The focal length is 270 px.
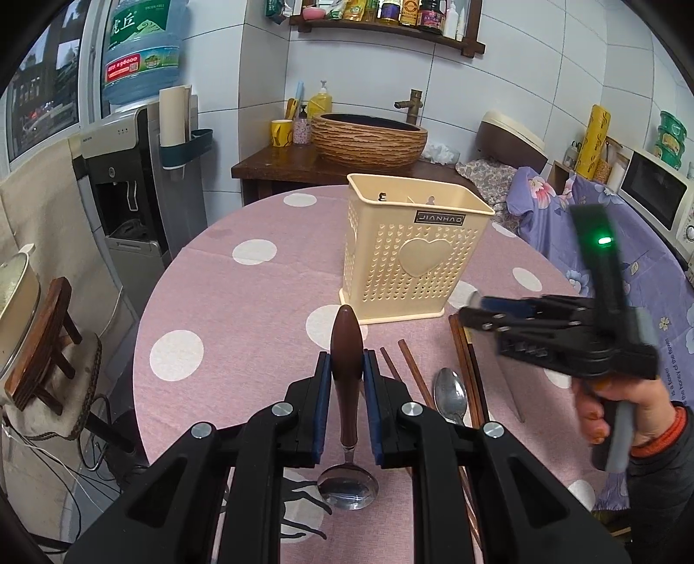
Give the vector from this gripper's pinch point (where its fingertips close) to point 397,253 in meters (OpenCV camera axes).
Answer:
(0.047, -0.070, 0.111)

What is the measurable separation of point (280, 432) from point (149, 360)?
257 mm

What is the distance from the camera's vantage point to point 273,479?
0.051 metres

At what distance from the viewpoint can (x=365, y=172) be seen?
2.322 feet

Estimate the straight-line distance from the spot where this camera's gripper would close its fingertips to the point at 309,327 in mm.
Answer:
170

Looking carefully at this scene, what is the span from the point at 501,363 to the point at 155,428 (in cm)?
38.6

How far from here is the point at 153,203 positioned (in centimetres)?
57.7

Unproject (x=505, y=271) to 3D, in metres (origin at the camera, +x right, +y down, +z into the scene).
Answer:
(0.290, -0.036, 0.428)

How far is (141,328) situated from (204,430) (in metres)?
0.288

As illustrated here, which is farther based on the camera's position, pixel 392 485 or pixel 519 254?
pixel 519 254

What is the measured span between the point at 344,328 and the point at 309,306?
20.2 cm

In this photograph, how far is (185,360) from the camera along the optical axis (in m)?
0.240

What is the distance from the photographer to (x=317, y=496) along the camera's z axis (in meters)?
0.166

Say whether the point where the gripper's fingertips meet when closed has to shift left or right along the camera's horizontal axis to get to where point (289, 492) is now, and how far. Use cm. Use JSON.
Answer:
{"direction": "left", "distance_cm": 4.7}

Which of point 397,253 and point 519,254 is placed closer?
point 397,253

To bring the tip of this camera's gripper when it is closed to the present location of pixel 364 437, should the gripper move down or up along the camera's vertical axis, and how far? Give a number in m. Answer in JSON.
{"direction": "down", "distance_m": 0.095}

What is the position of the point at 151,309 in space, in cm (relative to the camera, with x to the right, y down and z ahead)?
(-25.7, 2.4, 27.9)

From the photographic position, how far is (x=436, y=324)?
0.318 m

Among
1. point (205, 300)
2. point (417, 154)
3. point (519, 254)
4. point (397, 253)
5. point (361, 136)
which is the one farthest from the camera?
point (417, 154)

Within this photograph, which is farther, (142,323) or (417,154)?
(417,154)

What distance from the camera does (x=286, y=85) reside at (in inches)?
33.66

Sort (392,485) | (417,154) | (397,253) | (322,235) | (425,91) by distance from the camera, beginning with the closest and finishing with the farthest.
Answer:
(392,485), (397,253), (322,235), (417,154), (425,91)

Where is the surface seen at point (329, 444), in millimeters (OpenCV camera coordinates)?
(-16, 132, 202)

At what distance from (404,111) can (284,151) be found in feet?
1.701

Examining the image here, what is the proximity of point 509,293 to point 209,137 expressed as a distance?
33.35 inches

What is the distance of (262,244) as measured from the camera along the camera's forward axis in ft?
1.326

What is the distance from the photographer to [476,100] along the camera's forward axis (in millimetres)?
794
